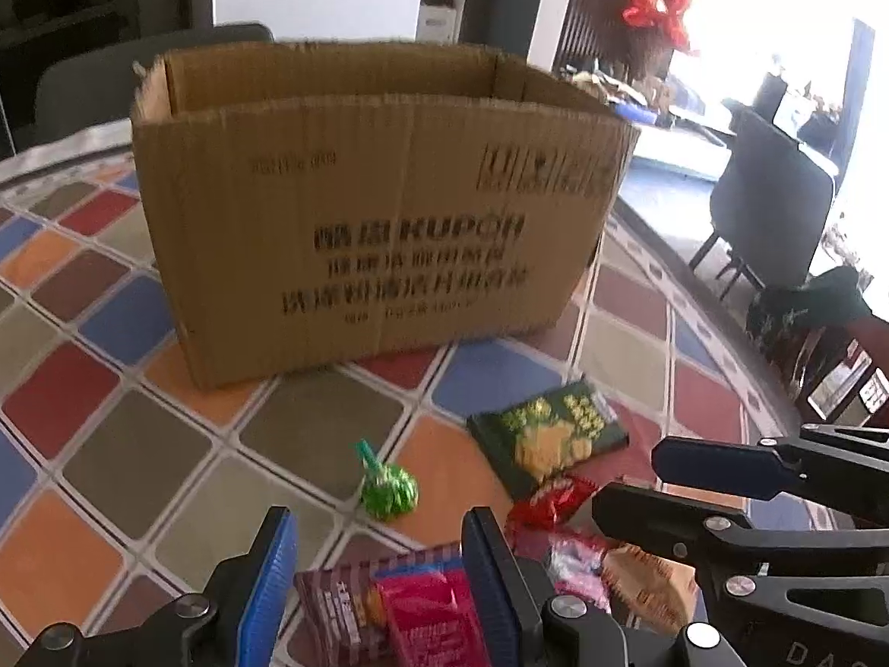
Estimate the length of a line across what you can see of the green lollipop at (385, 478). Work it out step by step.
Actual size ≈ 2.2 cm
Opposite edges: (364, 481), (413, 476)
Size in pixels = √((413 - 364)² + (481 - 476)²) = 49 px
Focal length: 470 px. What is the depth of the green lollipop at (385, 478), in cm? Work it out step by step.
Distance from the camera = focal length · actual size / size in pixels = 470 · 2.2 / 49 = 21.1 cm
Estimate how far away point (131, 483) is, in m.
0.210
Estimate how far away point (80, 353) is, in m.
0.253
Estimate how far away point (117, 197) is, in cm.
36.4
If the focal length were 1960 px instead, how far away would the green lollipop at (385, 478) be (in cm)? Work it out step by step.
Distance from the camera = focal length · actual size / size in pixels = 1960 · 2.2 / 49 = 88.0 cm
